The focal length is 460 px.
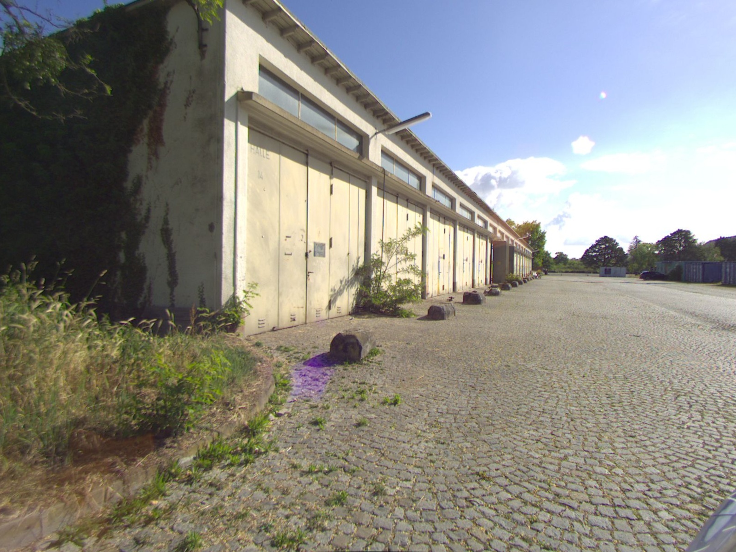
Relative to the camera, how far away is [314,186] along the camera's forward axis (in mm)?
10085

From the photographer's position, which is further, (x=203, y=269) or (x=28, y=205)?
(x=28, y=205)

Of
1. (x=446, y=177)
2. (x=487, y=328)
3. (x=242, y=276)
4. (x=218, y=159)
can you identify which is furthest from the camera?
(x=446, y=177)

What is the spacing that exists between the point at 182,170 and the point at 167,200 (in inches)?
22.7

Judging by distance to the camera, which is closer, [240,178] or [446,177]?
[240,178]

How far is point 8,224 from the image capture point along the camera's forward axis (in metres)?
8.39

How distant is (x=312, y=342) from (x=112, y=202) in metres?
4.19

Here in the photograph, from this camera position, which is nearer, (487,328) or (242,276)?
(242,276)

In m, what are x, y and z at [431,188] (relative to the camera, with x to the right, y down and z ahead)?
(2.64, -3.50, 18.86)

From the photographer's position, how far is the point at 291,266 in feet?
30.4

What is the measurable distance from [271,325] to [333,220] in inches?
131

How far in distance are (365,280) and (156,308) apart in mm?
6352

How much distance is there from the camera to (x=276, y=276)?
28.8 ft

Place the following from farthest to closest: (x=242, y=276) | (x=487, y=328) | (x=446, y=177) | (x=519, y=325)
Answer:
(x=446, y=177), (x=519, y=325), (x=487, y=328), (x=242, y=276)

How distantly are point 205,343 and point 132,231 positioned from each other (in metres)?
2.89

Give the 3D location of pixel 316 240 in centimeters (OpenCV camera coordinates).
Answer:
(-115, -76, 1020)

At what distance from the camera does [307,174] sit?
981 cm

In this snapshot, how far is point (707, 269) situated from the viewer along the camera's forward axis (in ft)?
195

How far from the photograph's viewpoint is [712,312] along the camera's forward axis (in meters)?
16.5

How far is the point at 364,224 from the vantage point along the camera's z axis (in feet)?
41.8

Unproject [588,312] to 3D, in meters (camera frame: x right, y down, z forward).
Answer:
(7.37, 1.17, 15.18)

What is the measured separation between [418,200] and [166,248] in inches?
462

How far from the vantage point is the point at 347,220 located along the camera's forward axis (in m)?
11.7
